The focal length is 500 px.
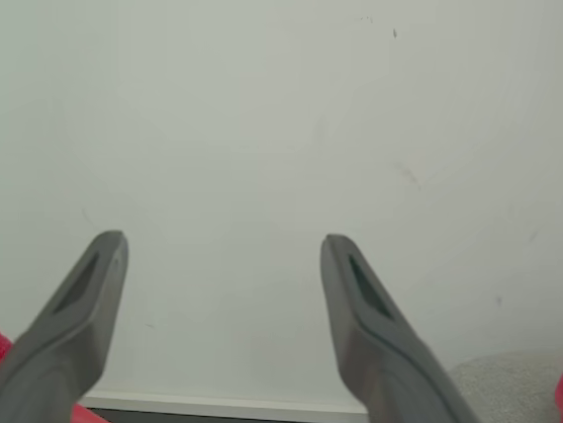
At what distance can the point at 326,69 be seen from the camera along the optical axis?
584 millimetres

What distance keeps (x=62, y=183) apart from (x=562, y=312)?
0.684 m

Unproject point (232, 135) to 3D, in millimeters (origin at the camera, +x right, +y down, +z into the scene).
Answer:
(-62, -96, 615)

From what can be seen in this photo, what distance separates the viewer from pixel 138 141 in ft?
2.048

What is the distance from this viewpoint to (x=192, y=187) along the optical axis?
641 mm

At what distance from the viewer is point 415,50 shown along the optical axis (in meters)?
0.572

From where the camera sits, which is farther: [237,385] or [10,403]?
[237,385]

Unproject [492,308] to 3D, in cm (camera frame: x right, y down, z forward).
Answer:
(27.5, 12.7, 67.6)

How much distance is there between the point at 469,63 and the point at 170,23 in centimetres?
34.4

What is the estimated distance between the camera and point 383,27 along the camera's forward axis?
22.26 inches

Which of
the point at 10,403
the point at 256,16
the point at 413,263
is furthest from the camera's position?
the point at 413,263

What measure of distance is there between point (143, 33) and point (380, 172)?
1.092ft

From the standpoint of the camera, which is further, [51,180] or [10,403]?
[51,180]

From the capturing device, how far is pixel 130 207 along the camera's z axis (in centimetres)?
65.6

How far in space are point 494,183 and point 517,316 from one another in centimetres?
18.9

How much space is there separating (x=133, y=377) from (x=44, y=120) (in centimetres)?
41.1

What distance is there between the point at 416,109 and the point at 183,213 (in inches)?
12.51

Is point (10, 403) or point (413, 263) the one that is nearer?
point (10, 403)

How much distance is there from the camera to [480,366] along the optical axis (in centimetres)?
44.1

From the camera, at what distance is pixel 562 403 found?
320 millimetres

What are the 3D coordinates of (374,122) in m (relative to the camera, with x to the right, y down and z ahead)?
(0.108, -0.105, 0.601)

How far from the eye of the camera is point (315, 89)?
23.33 inches

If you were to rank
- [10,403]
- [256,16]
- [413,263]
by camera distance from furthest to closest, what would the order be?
1. [413,263]
2. [256,16]
3. [10,403]
